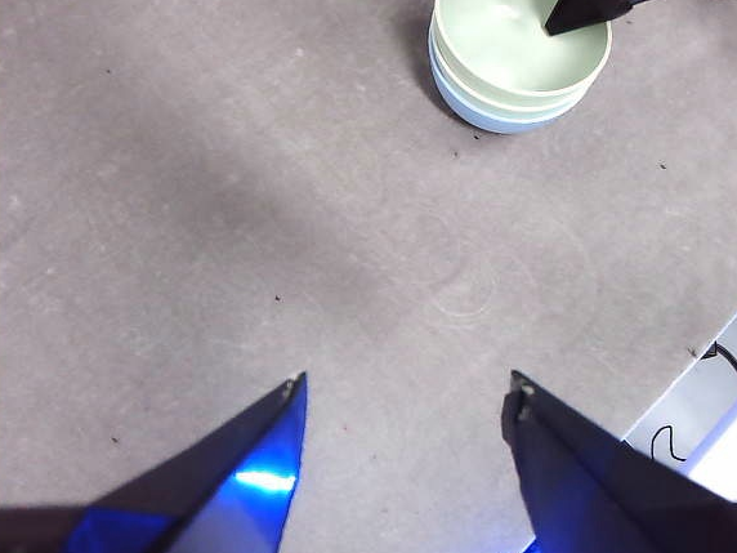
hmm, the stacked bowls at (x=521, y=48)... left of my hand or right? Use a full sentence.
From the hand's current position, the stacked bowls at (x=521, y=48) is to the right.
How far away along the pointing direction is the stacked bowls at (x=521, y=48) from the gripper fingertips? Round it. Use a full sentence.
The remaining forward travel before the fingers are even with the stacked bowls at (x=521, y=48) is 43 cm.
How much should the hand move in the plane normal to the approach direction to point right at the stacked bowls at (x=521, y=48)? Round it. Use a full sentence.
The sideways and vertical offset from the gripper's axis to the stacked bowls at (x=521, y=48) is 9 cm to the right and 8 cm up.
